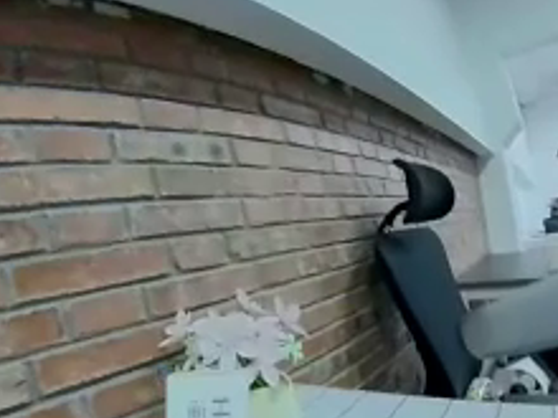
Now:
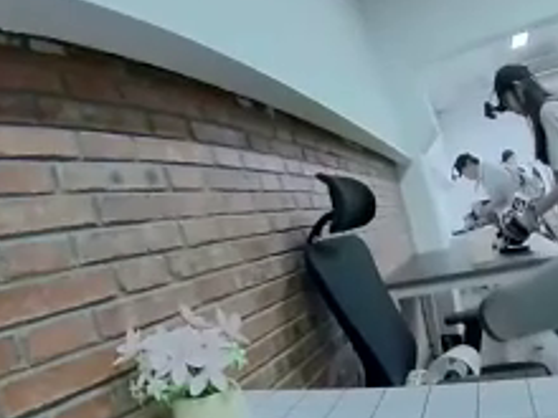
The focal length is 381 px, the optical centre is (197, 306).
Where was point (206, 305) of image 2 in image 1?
[264, 290]
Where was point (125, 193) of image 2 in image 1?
[187, 166]
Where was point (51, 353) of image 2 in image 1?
[96, 329]
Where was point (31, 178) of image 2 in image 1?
[87, 145]
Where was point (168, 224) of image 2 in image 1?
[230, 201]
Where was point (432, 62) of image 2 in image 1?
[518, 50]
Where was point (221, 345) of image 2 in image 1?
[276, 336]
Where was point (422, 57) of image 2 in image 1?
[508, 44]
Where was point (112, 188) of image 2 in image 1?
[173, 160]
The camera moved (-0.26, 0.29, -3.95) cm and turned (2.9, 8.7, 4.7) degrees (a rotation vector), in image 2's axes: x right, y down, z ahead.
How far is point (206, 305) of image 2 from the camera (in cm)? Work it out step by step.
In image 1: (264, 290)
Lens distortion: small
With the camera's turn undone = (264, 290) rotated by (-2.9, -8.7, -4.7) degrees = (205, 306)
Disparity in x = 205 - 206 = -1 px, too small to triangulate
Depth by eye ≈ 76.5 cm
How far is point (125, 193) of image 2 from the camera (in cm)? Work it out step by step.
In image 1: (187, 166)
Lens distortion: small
With the camera's turn undone = (187, 166) rotated by (-2.9, -8.7, -4.7) degrees = (118, 189)
Disparity in x = 118 - 125 = -7 px, too small to triangulate
Depth by eye ≈ 65.4 cm
